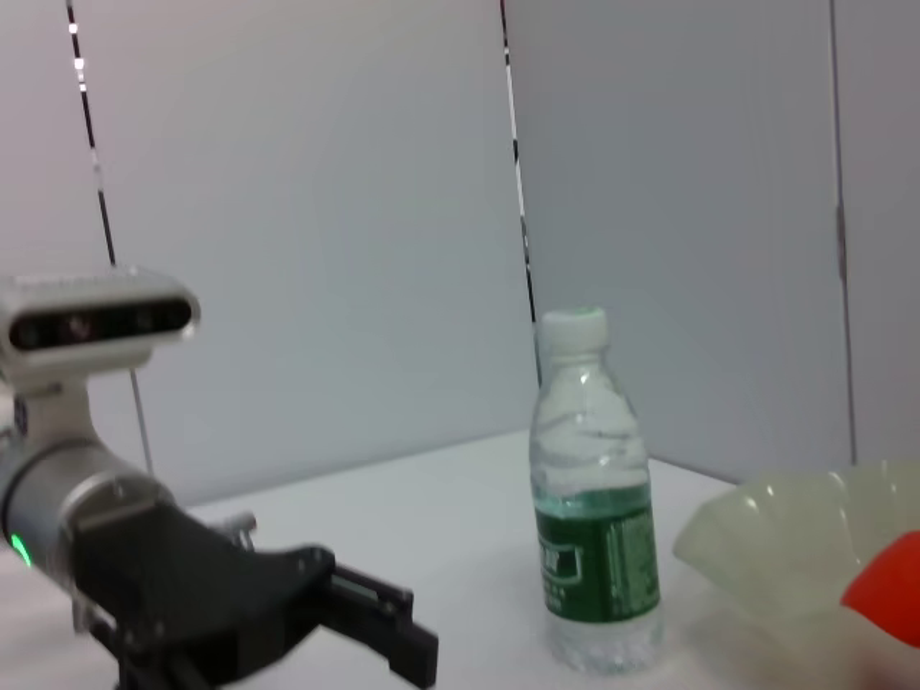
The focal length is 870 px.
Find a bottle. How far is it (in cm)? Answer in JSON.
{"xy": [592, 503], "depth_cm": 41.6}
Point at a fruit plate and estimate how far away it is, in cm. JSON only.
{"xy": [784, 546], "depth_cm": 49.7}
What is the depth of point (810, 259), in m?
0.588
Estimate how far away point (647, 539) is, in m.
0.426
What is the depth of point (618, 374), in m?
0.809
